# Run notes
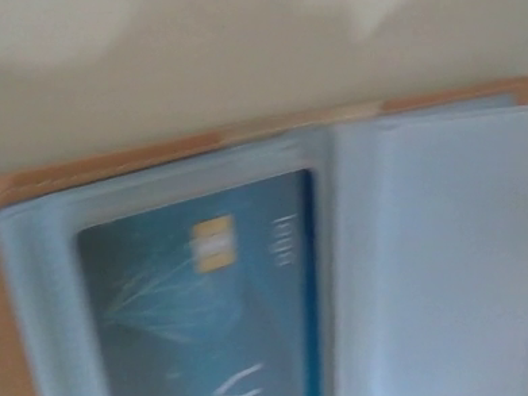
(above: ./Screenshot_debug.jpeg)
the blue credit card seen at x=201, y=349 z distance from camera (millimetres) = 113
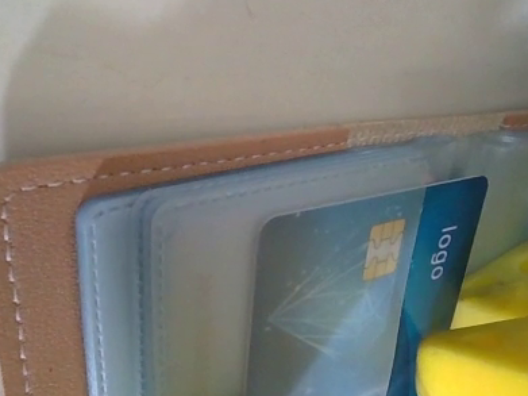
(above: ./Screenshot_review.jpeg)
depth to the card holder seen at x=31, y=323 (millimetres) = 66
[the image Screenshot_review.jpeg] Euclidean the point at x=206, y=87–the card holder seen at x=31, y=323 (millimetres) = 40
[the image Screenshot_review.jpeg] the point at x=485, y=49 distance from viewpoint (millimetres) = 106
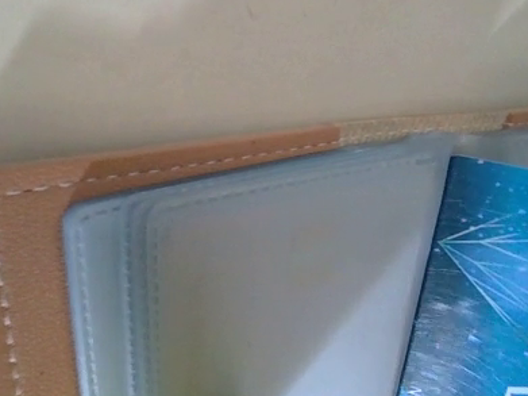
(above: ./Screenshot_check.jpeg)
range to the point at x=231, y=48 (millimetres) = 76
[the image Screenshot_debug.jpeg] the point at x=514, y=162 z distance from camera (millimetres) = 146
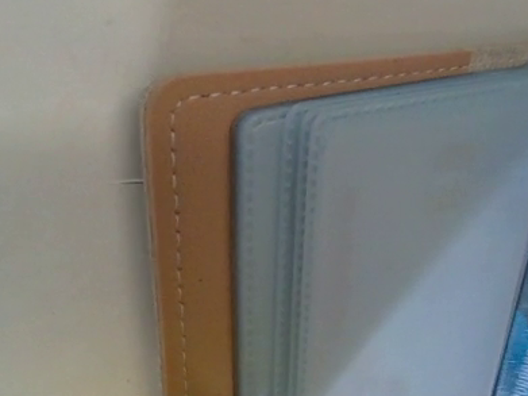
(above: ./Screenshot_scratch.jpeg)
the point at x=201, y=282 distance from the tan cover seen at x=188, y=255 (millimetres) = 5
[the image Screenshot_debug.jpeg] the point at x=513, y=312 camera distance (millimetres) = 160
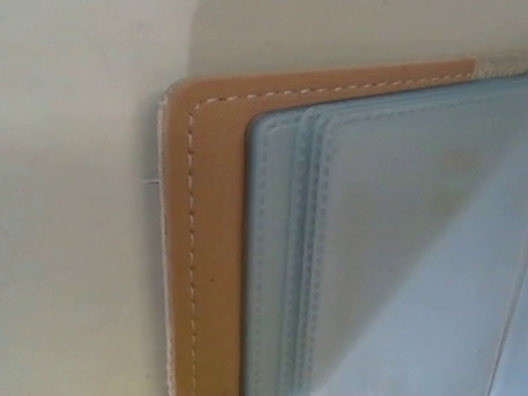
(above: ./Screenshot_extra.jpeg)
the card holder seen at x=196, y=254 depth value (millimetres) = 76
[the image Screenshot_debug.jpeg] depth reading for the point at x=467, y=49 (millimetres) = 149
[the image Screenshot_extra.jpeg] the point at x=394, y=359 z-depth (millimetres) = 107
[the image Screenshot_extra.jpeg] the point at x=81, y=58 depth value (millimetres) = 64
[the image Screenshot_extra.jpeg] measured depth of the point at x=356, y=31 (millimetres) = 85
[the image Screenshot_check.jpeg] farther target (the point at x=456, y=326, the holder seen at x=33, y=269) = point at x=456, y=326
